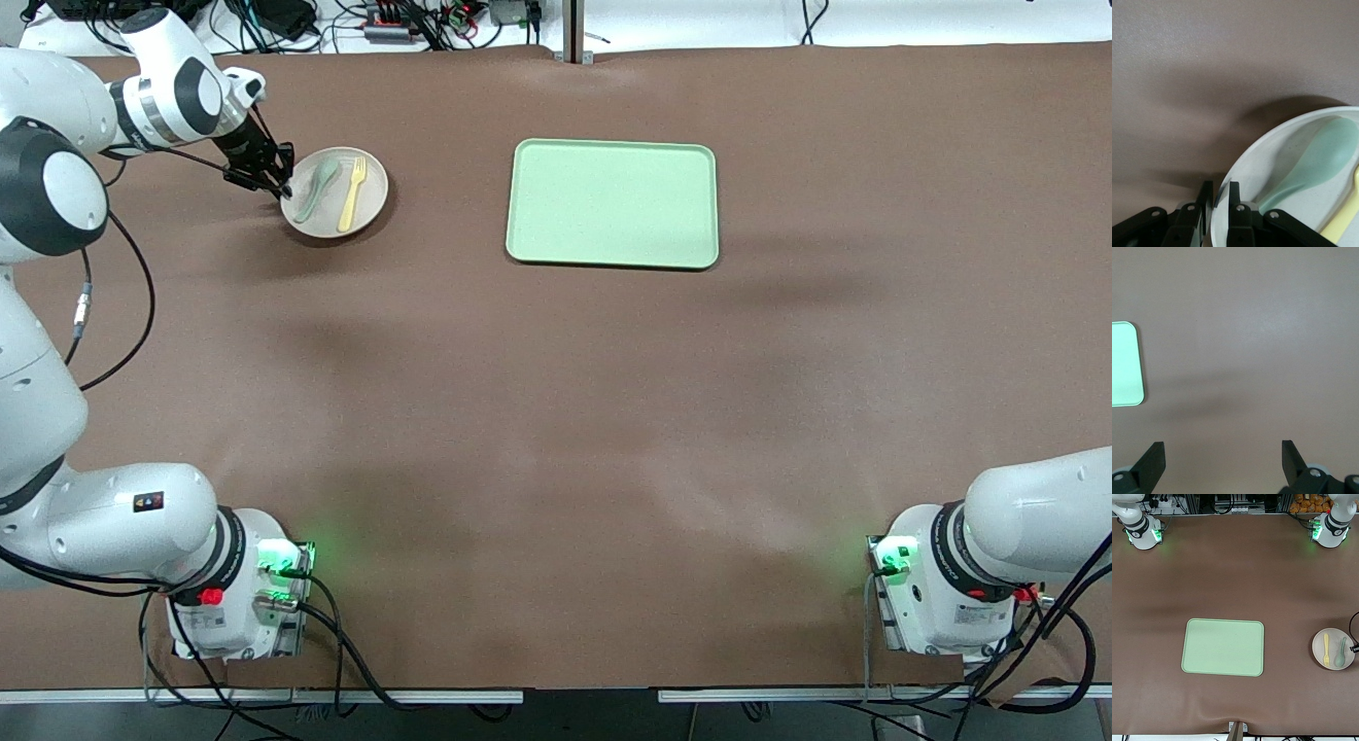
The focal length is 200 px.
[request] How far away does the plate at <1270, 152> sit from the point where this was shot in m? Number only.
[reply] 0.161
[request] For the spot at pixel <1274, 198> and the spot at pixel <1177, 51>, whose distance to the camera is larger?
[reply] spot at pixel <1274, 198>
[request] What's the z-distance of the spoon at <1319, 159> from the camera in m? Number only.
[reply] 0.157
[request] How far would I have to move to get from the plate at <1270, 152> to the spoon at <1319, 159> in a straight line in m? Number only.
[reply] 0.039
[request] Tell me the distance from the viewpoint to the spot at pixel <1208, 109>. (Unit: m) Number only.
[reply] 0.153
[request] Depth estimate for the spot at pixel <1126, 107>, please. (Unit: m) Number only.
[reply] 0.148
[request] How far apart are the spot at pixel <1208, 109> and the spot at pixel <1144, 196> in real space, point to point in m? Number only.
[reply] 0.096
